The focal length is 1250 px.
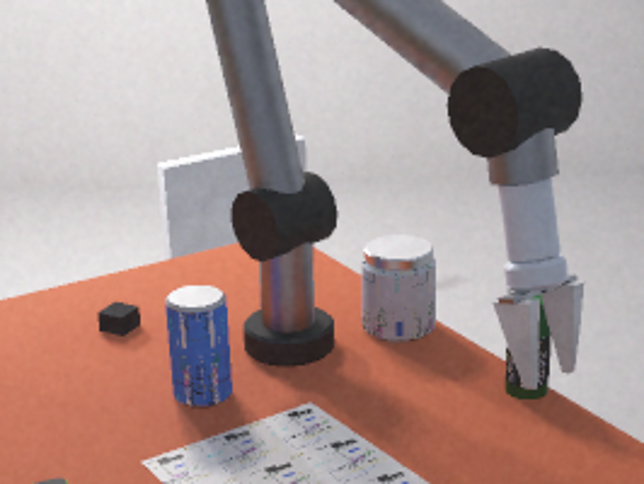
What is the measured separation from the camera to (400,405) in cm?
135.8

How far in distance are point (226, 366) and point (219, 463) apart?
139mm

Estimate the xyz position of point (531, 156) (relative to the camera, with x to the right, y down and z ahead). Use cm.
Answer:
(18.6, -7.6, 114.2)

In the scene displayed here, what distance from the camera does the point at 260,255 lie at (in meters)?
1.414

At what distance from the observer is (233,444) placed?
1288mm

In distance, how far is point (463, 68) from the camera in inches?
45.67

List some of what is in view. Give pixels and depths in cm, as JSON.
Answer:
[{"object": "jar", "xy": [398, 289], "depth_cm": 147.0}, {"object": "can", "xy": [199, 344], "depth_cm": 133.0}]

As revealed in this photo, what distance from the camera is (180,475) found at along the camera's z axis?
4.045ft

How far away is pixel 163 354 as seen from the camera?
4.882 feet

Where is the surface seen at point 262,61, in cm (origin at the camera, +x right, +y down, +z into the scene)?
(-6.5, -19.5, 138.1)

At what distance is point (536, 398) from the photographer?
4.472 feet

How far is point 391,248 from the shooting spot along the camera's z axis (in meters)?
1.495

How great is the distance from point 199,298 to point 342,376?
0.656 ft
